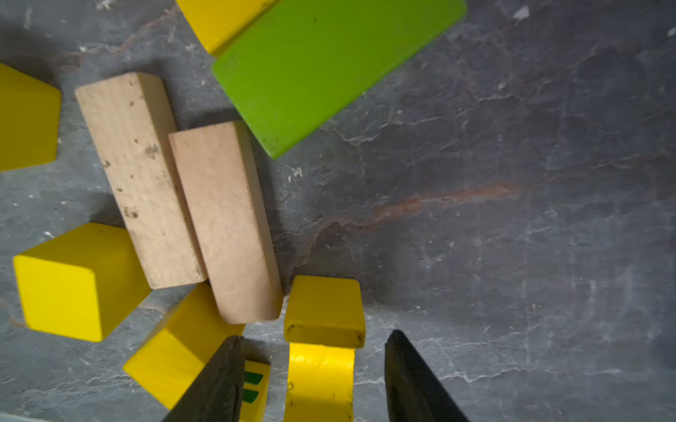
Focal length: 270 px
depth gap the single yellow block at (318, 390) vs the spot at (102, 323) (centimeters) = 2.6
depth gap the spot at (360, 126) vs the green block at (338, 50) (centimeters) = 3.3
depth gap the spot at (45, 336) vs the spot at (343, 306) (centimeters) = 2.5
